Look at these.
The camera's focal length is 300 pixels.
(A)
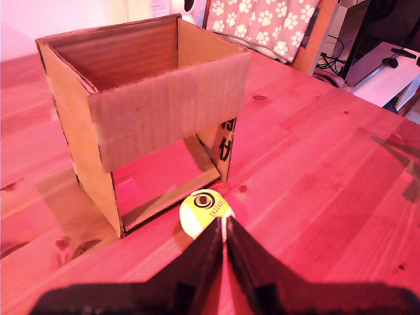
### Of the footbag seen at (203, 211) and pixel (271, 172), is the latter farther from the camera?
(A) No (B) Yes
B

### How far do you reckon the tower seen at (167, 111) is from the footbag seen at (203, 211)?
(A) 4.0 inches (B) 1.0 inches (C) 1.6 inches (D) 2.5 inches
A

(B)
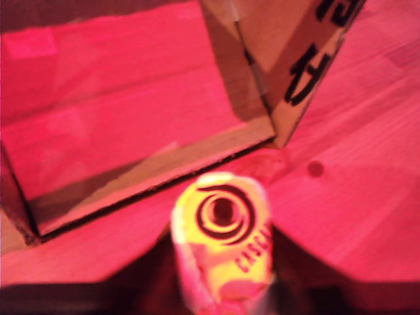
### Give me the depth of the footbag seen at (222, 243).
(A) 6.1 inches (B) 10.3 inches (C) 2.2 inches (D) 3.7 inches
D

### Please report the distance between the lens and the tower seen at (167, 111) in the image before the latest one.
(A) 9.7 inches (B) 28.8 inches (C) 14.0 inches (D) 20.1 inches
A

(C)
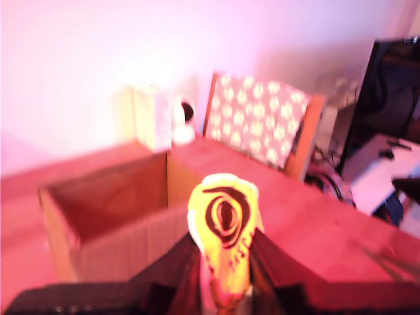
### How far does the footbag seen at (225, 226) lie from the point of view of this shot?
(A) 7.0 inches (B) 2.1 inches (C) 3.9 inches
C

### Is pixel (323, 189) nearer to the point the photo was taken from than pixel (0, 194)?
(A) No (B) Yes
A

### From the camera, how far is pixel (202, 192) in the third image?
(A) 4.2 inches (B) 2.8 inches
A

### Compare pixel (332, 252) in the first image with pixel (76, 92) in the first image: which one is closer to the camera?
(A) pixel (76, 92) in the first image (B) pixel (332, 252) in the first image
A

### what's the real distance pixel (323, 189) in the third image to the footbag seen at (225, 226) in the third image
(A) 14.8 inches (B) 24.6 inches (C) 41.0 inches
C

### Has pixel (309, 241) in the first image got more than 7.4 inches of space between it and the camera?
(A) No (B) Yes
B

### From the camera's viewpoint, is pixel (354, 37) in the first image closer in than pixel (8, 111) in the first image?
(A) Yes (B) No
B

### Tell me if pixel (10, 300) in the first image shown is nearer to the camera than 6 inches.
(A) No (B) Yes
A

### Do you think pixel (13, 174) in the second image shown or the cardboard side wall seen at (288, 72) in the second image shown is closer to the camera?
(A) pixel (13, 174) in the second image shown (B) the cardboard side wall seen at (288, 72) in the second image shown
A

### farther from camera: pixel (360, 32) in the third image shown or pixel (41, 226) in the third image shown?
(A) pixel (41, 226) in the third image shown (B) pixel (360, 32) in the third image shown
B

